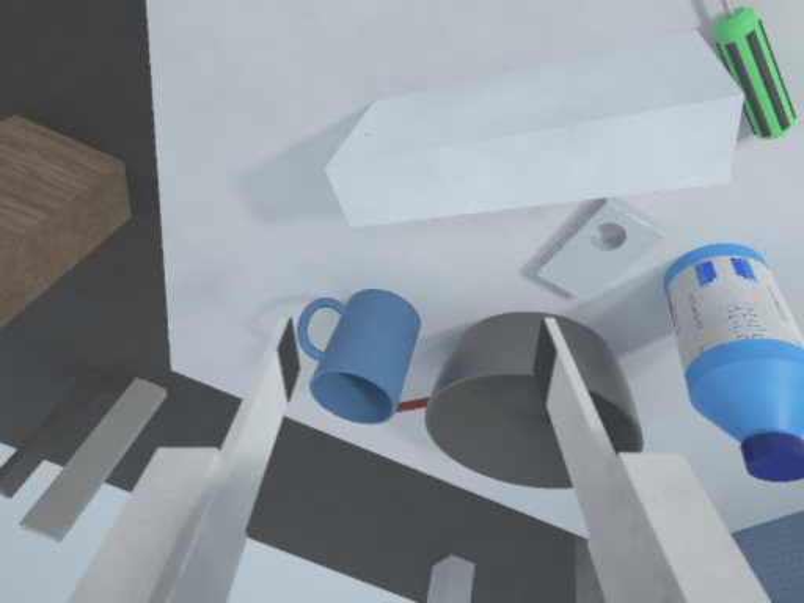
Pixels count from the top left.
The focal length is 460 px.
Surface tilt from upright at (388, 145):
0°
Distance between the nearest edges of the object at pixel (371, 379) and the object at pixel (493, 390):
3 cm
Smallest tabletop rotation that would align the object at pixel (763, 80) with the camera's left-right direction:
48°
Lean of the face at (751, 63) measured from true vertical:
83°
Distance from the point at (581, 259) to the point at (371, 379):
19 cm
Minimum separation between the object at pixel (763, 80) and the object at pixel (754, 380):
8 cm
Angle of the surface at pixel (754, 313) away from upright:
0°
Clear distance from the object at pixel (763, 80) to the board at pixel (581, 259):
8 cm
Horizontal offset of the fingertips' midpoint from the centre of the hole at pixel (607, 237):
13 cm
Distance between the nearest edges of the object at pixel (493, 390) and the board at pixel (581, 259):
3 cm
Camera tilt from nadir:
46°
